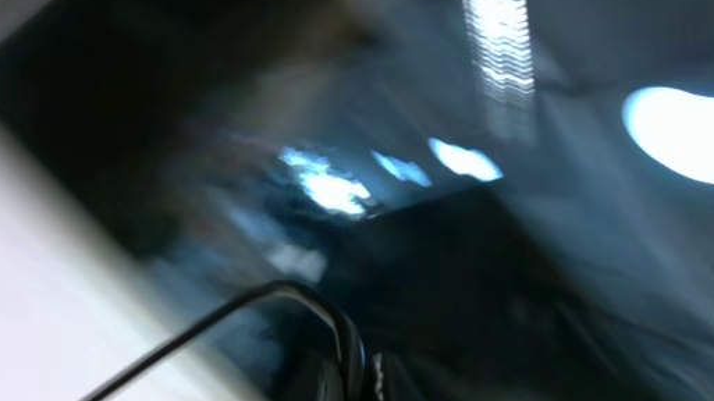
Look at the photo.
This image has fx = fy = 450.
Estimate the camera's range to the spot at pixel x=661, y=272.
2.44 m
The spot at pixel x=601, y=337: more than 6 m from the lens or not? Reply YES or NO.
NO
what is distance of the spot at pixel x=688, y=274 to the camera
2.33 m
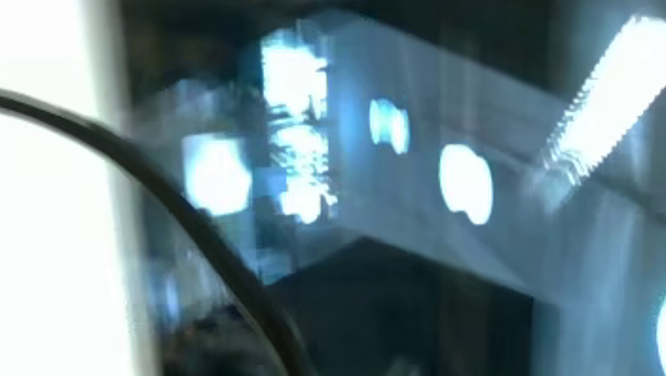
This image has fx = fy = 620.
Estimate the camera's range to the spot at pixel x=621, y=327.
2.25 m
The spot at pixel x=27, y=139: more than 0.3 m from the lens or not? Reply YES or NO.
YES
what is distance of the spot at pixel x=57, y=259 to the camera
0.54 m
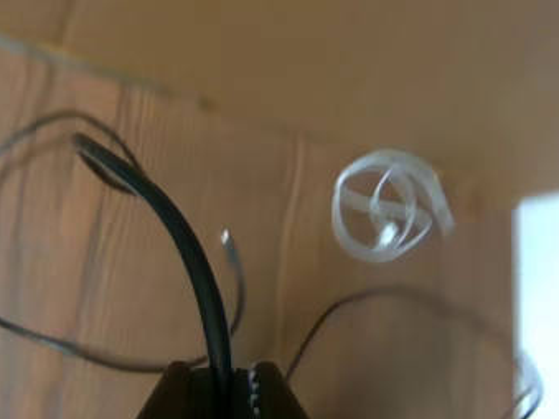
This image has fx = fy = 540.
Estimate the camera's range to the spot at pixel x=317, y=144.
0.61 m
The spot at pixel x=164, y=269: more than 0.76 m from the lens or not? Reply YES or NO.
NO
what is distance of the spot at pixel x=198, y=385 to the camera
0.08 m
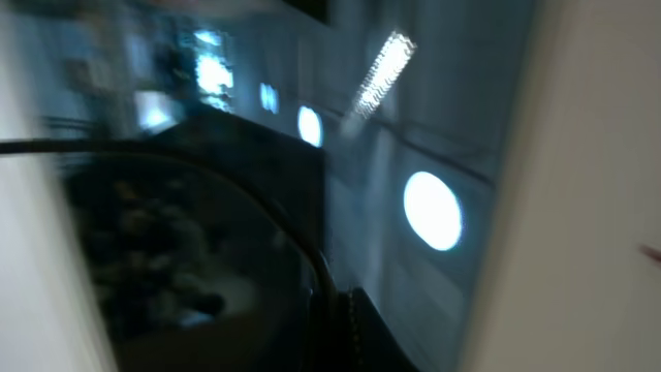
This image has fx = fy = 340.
Estimate the camera's range to the spot at pixel x=360, y=162.
2.42 m
The spot at pixel x=306, y=335: more than 0.03 m from the lens or not? Reply YES or NO.
YES
what is distance of the spot at pixel x=545, y=112 to the camera
0.74 m
